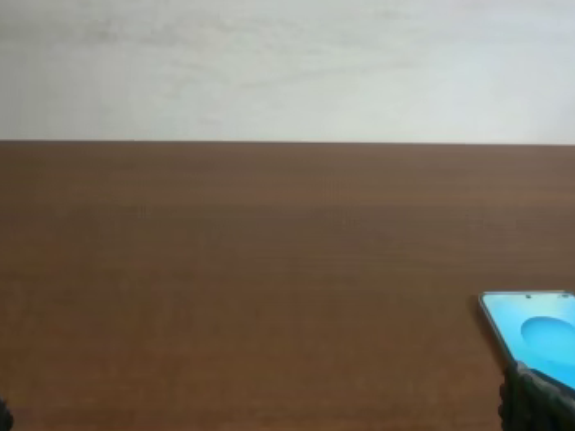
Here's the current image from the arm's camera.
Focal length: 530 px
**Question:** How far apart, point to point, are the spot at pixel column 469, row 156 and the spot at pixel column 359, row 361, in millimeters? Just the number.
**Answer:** 351

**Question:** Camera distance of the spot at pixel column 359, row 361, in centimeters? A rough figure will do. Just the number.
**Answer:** 33

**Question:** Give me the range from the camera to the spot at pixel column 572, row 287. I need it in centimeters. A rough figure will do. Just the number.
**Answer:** 41

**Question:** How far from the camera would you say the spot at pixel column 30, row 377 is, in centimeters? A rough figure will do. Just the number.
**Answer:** 31

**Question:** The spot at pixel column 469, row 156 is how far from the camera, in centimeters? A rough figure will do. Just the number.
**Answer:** 61

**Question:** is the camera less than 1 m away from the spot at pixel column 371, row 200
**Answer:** yes

